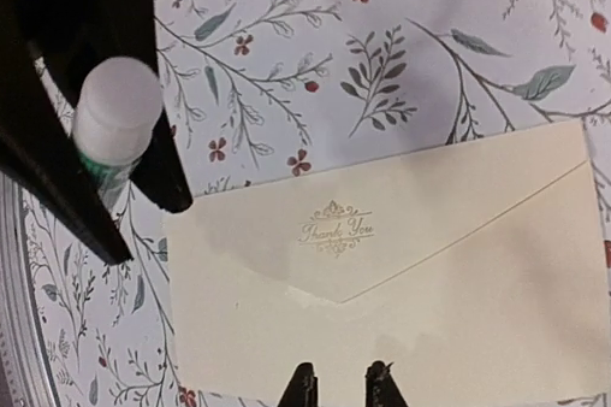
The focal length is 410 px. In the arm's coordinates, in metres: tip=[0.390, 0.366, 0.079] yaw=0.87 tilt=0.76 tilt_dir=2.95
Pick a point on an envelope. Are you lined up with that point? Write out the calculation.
Envelope: at (449, 263)
Spot straight below the gripper: (340, 377)
Gap right in the picture ~ 0.015 m
Gap up in the picture ~ 0.026 m
Picture right, in the arm's axes = (cos(yaw), sin(yaw)) = (cos(0.87), sin(0.87)) = (0.645, 0.764)
Picture up, in the arm's axes = (-sin(yaw), cos(yaw)) = (-0.764, 0.645)
Move = gap right * picture right + gap up * picture up = 0.015 * (0.645, 0.764) + 0.026 * (-0.764, 0.645) = (-0.010, 0.028) m
Goal = tip + move = (0.390, 0.366) + (-0.010, 0.028) = (0.380, 0.394) m
Distance to move = sqrt((-0.010)**2 + 0.028**2) = 0.030 m
Lined up (within 0.02 m)? 0.030 >= 0.02, so no
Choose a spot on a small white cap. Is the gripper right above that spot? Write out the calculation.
Small white cap: at (118, 114)
Spot straight below the gripper: (340, 377)
Gap right in the picture ~ -0.024 m
Gap up in the picture ~ 0.057 m
Picture right, in the arm's axes = (cos(yaw), sin(yaw)) = (cos(0.87), sin(0.87)) = (0.645, 0.764)
Picture up, in the arm's axes = (-sin(yaw), cos(yaw)) = (-0.764, 0.645)
Move = gap right * picture right + gap up * picture up = -0.024 * (0.645, 0.764) + 0.057 * (-0.764, 0.645) = (-0.059, 0.018) m
Goal = tip + move = (0.390, 0.366) + (-0.059, 0.018) = (0.331, 0.384) m
Distance to move = sqrt((-0.059)**2 + 0.018**2) = 0.062 m
Lined up (within 0.02 m)? 0.062 >= 0.02, so no
